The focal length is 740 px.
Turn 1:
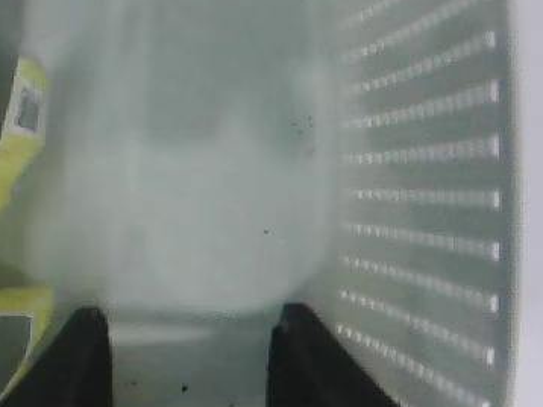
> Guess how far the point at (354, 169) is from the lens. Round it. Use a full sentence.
The camera sees the point at (354, 169) at a depth of 0.22 m.
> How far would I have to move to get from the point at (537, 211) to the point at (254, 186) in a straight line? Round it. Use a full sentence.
As the crow flies, the point at (537, 211) to the point at (254, 186) is 0.09 m.
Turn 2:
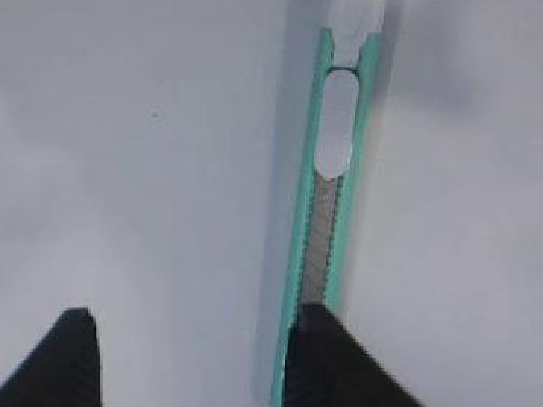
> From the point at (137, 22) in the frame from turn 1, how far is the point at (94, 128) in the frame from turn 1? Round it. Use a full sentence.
A string stretched from the point at (137, 22) in the frame from turn 1 to the point at (94, 128) in the frame from turn 1 would measure 0.04 m.
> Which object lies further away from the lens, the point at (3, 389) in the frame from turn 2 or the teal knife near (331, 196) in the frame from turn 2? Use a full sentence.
Comparing how far the point at (3, 389) in the frame from turn 2 and the teal knife near (331, 196) in the frame from turn 2 are from the camera, the farther is the teal knife near (331, 196) in the frame from turn 2.
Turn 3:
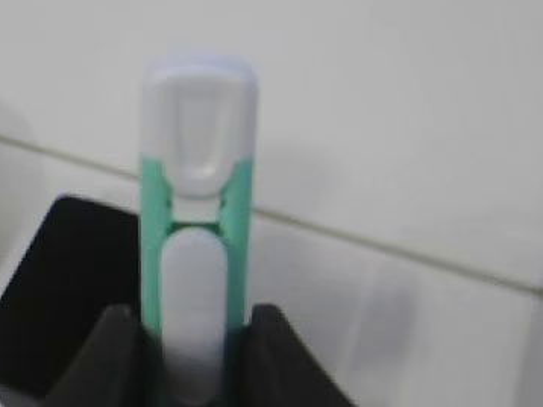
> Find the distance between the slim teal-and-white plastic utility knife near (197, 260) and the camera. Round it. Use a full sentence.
Measured from the camera, the slim teal-and-white plastic utility knife near (197, 260) is 0.10 m away.
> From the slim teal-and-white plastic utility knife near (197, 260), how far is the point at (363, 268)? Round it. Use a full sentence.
As the crow flies, the slim teal-and-white plastic utility knife near (197, 260) to the point at (363, 268) is 0.28 m.
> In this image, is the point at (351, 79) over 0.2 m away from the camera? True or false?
true
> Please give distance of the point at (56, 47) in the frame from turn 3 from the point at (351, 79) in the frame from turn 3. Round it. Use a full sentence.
A straight line from the point at (56, 47) in the frame from turn 3 to the point at (351, 79) in the frame from turn 3 would be 0.19 m long.
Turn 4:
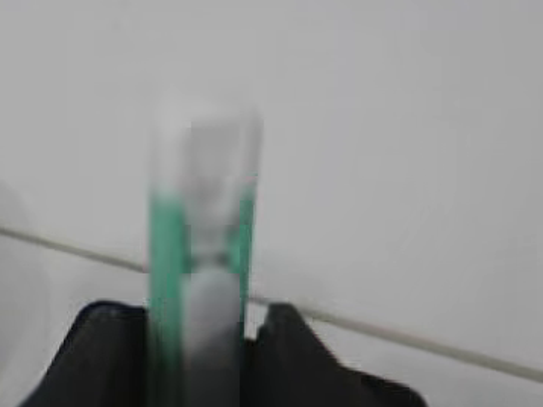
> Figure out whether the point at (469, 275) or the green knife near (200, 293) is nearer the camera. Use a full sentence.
When the green knife near (200, 293) and the point at (469, 275) are compared by distance to the camera, the closer is the green knife near (200, 293).
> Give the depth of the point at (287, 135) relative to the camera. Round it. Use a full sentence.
From the viewpoint of this photo, the point at (287, 135) is 0.34 m away.
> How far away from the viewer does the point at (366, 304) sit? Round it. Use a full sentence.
Relative to the camera, the point at (366, 304) sits at a depth of 0.27 m.
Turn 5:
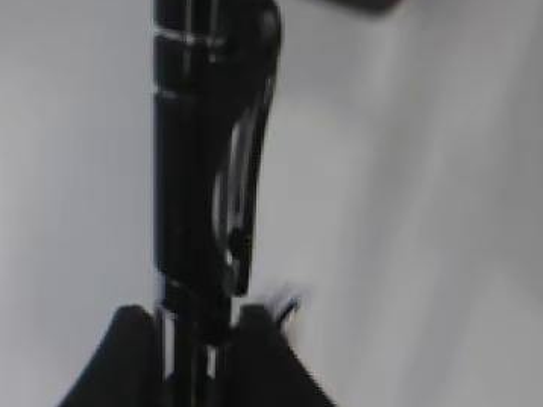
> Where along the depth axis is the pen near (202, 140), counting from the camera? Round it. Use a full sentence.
The pen near (202, 140) lies at roughly 0.09 m from the camera.
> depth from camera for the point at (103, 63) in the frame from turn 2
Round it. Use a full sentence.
From the look of it, the point at (103, 63) in the frame from turn 2 is 0.21 m from the camera.
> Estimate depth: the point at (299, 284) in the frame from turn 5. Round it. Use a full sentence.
The distance from the camera to the point at (299, 284) in the frame from turn 5 is 0.25 m.
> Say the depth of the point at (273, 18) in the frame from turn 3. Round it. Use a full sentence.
The distance between the camera and the point at (273, 18) in the frame from turn 3 comes out to 0.48 m.
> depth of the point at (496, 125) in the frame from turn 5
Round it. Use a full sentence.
Relative to the camera, the point at (496, 125) in the frame from turn 5 sits at a depth of 0.26 m.
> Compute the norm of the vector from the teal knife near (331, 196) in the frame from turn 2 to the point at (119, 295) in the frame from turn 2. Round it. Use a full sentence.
The straight-line distance between the teal knife near (331, 196) in the frame from turn 2 and the point at (119, 295) in the frame from turn 2 is 0.07 m.
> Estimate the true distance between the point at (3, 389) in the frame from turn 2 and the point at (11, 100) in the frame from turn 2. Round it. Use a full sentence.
The direct distance between the point at (3, 389) in the frame from turn 2 and the point at (11, 100) in the frame from turn 2 works out to 0.14 m.
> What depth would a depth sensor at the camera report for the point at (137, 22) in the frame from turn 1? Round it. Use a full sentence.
From where the picture was taken, the point at (137, 22) in the frame from turn 1 is about 0.22 m away.
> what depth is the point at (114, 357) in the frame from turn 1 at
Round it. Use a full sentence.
From the look of it, the point at (114, 357) in the frame from turn 1 is 0.22 m from the camera.
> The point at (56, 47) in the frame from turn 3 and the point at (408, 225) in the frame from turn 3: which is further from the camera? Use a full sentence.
Of the point at (56, 47) in the frame from turn 3 and the point at (408, 225) in the frame from turn 3, the camera is farther from the point at (56, 47) in the frame from turn 3.
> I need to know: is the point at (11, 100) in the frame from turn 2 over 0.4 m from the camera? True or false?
false
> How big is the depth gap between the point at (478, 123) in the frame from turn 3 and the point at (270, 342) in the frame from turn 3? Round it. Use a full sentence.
The depth of the point at (478, 123) in the frame from turn 3 exceeds that of the point at (270, 342) in the frame from turn 3 by 0.32 m.
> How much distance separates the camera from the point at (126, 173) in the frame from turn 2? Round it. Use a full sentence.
The point at (126, 173) in the frame from turn 2 sits 0.21 m from the camera.
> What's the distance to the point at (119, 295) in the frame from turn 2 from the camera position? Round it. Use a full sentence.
The point at (119, 295) in the frame from turn 2 appears at a camera distance of 0.22 m.
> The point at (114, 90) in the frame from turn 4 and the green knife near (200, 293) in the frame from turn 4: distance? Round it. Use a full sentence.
From the point at (114, 90) in the frame from turn 4 to the green knife near (200, 293) in the frame from turn 4 it is 0.28 m.
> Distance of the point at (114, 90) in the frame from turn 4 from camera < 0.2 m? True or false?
false
